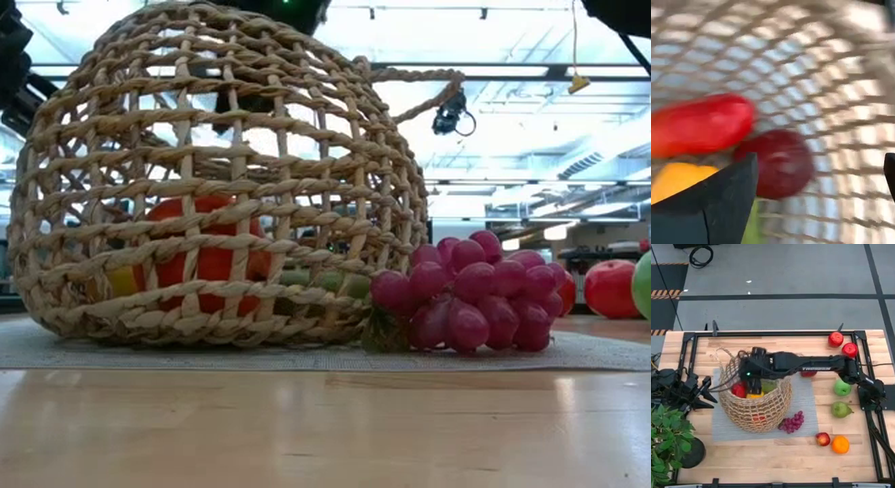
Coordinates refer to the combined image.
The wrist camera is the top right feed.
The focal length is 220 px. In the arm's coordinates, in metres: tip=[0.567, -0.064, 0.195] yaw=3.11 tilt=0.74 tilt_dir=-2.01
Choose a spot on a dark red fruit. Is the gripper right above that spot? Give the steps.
Dark red fruit: pixel (782, 163)
Where the gripper would land: (772, 176)
Offset right in the picture ≈ 0.009 m
Offset up in the picture ≈ 0.013 m
Picture right, in the arm's axes = (cos(yaw), sin(yaw)) = (cos(3.11), sin(3.11)) = (-1.000, 0.032)
Picture up, in the arm's axes = (-sin(yaw), cos(yaw)) = (-0.032, -1.000)
Move = offset right · picture right + offset up · picture up = 0.009 · (-1.000, 0.032) + 0.013 · (-0.032, -1.000) = (-0.009, -0.013) m
Target = tip + move = (0.567, -0.064) + (-0.009, -0.013) = (0.558, -0.077) m
Length of the move = √((-0.009)² + (-0.013)²) = 0.016 m
Lined up (within 0.02 m)? 0.016 < 0.02, so yes
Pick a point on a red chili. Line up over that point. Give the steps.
Red chili: pixel (697, 125)
Where the gripper would land: (772, 176)
Offset right in the picture ≈ -0.075 m
Offset up in the picture ≈ 0.045 m
Picture right, in the arm's axes = (cos(yaw), sin(yaw)) = (cos(3.11), sin(3.11)) = (-1.000, 0.032)
Picture up, in the arm's axes = (-sin(yaw), cos(yaw)) = (-0.032, -1.000)
Move = offset right · picture right + offset up · picture up = -0.075 · (-1.000, 0.032) + 0.045 · (-0.032, -1.000) = (0.074, -0.047) m
Target = tip + move = (0.567, -0.064) + (0.074, -0.047) = (0.641, -0.111) m
Length of the move = √(0.074² + (-0.047)²) = 0.088 m
Lined up to begin with (within 0.02 m)? 0.088 ≥ 0.02, so no
